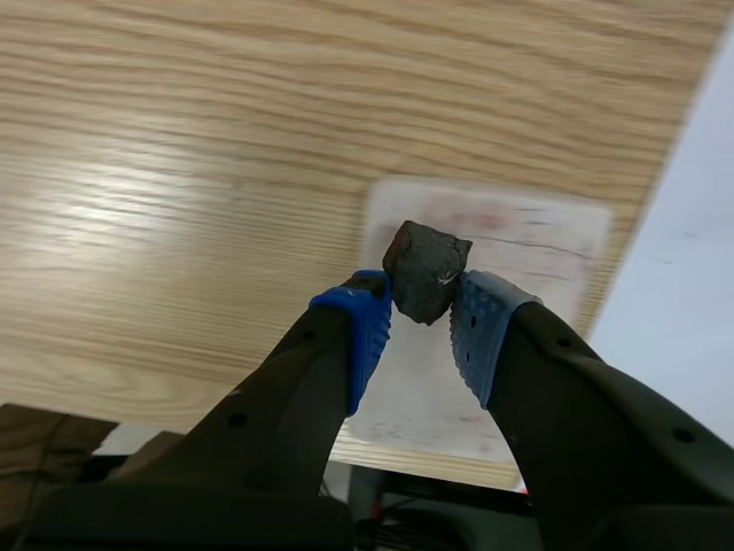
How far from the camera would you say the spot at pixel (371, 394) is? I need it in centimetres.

15.2 cm.

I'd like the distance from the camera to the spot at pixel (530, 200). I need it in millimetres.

110 mm.

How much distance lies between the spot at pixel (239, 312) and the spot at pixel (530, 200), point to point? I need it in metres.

0.098 m.

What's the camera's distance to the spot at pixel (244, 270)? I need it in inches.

5.6 in.

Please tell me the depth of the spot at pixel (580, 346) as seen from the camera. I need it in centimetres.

9.9 cm.

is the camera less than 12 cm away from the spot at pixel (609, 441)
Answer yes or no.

Yes.

